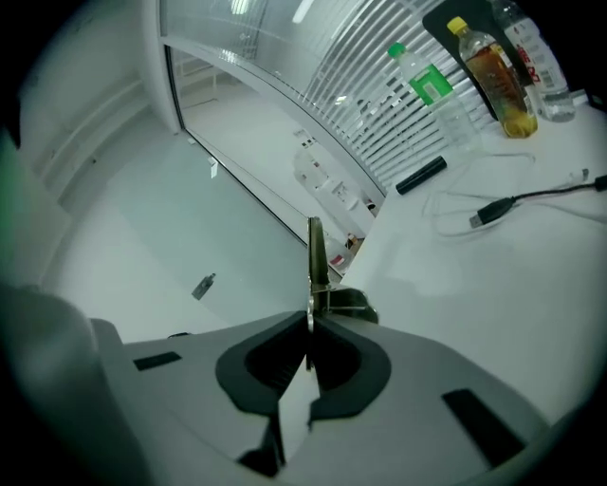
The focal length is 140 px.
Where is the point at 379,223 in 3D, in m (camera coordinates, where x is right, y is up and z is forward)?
(0.153, 0.038, 0.274)

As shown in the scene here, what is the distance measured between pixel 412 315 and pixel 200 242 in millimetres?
1237

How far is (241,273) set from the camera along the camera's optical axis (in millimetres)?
1050

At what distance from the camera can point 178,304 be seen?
1.023m

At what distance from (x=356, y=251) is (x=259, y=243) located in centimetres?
122.0

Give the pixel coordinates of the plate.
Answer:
(317, 252)

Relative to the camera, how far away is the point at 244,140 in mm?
1576

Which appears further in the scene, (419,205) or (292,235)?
(292,235)

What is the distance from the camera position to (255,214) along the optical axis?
46.88 inches

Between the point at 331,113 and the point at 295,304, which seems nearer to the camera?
the point at 331,113

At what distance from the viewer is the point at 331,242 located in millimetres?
1549

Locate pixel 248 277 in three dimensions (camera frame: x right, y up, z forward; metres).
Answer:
(-0.445, -0.281, 1.071)

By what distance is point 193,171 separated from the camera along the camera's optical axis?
1003 millimetres

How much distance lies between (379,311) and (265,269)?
42.85 inches

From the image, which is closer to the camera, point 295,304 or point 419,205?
point 419,205

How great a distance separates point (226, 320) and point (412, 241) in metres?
1.215

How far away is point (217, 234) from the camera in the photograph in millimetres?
1021

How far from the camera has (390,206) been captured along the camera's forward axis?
0.285 metres
